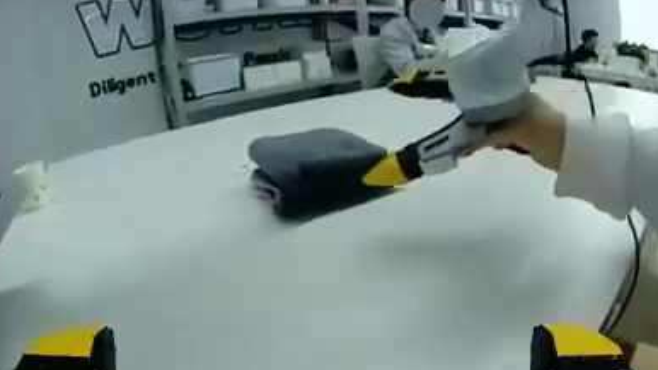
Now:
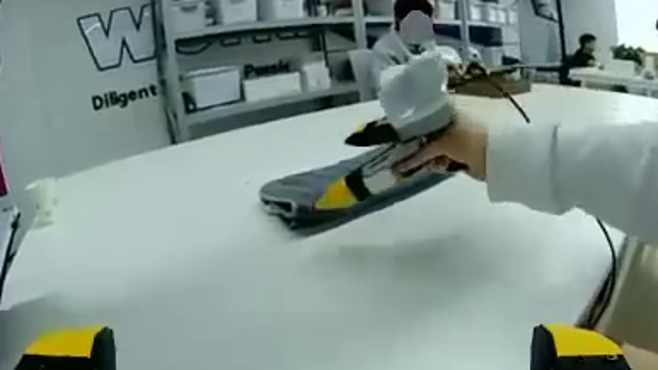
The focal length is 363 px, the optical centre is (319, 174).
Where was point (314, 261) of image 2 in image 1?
[314, 253]
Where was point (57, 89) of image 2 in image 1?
[54, 75]
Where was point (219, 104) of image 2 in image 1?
[218, 92]
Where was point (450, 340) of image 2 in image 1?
[465, 343]
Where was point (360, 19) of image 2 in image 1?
[363, 8]
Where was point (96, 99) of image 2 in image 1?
[93, 86]
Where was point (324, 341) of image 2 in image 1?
[325, 343]
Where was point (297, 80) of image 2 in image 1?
[298, 69]
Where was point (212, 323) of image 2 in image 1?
[201, 320]
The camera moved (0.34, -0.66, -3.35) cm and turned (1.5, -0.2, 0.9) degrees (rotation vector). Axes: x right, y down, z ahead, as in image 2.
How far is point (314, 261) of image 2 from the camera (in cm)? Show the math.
Match in image 1: (314, 253)
Lens distortion: small
Without the rotation = (314, 253) rotated by (-1.5, 0.2, -0.9) degrees = (317, 263)
Parallax in x = 317 − 314 = 3 px, too small to triangulate
Depth ≈ 41.2 cm
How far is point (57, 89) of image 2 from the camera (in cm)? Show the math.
Match in image 1: (54, 75)
Lens distortion: too large to triangulate
Depth ≈ 208.0 cm
